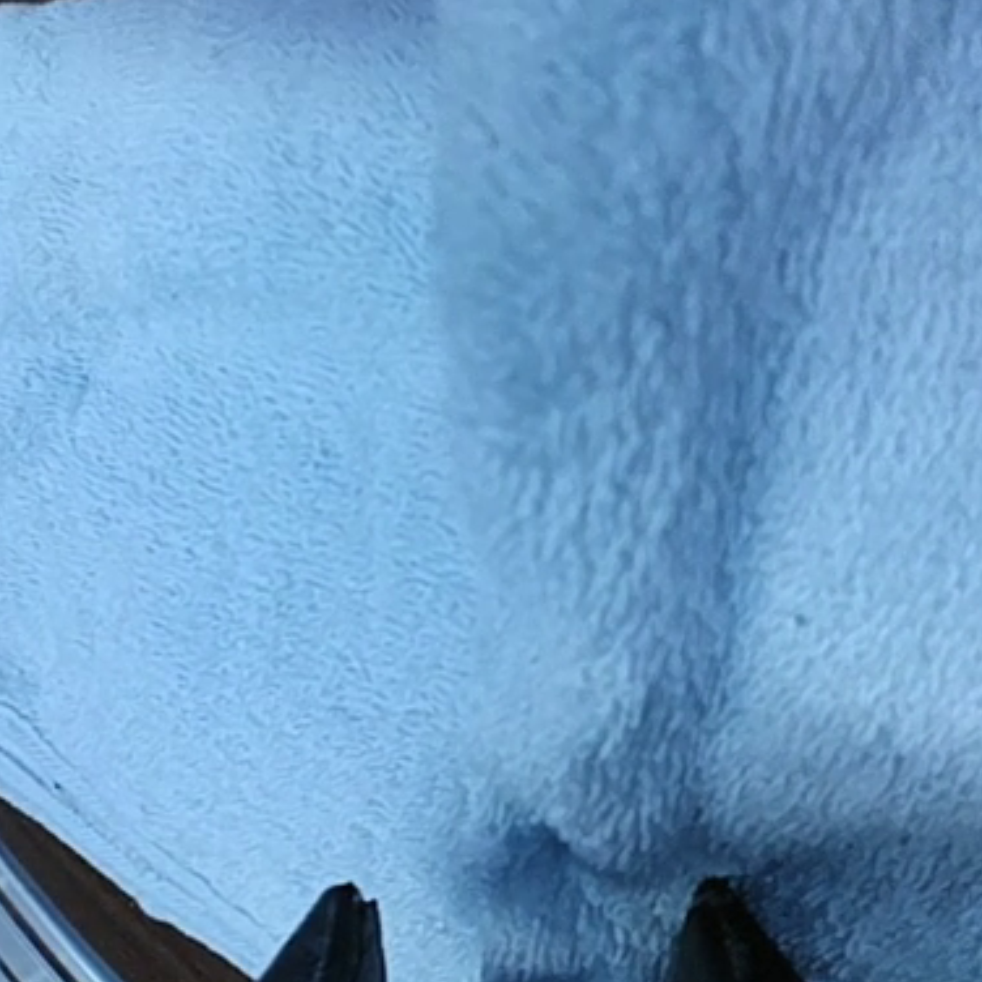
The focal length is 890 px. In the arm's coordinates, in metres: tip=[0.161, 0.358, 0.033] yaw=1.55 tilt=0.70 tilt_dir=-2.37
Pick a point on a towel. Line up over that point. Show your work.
Towel: at (171, 560)
Where the gripper would land: (556, 902)
Offset right in the image ≈ -0.070 m
Offset up in the image ≈ 0.041 m
Image right, in the arm's axes = (cos(yaw), sin(yaw)) = (cos(1.55), sin(1.55)) = (0.021, 1.000)
Image up, in the arm's axes = (-sin(yaw), cos(yaw)) = (-1.000, 0.021)
Move = offset right × image right + offset up × image up = -0.070 × (0.021, 1.000) + 0.041 × (-1.000, 0.021) = (-0.042, -0.069) m
New position = tip + move = (0.161, 0.358) + (-0.042, -0.069) = (0.119, 0.289) m
Length of the move = √((-0.042)² + (-0.069)²) = 0.081 m
Already lined up (within 0.02 m)? 0.081 ≥ 0.02, so no
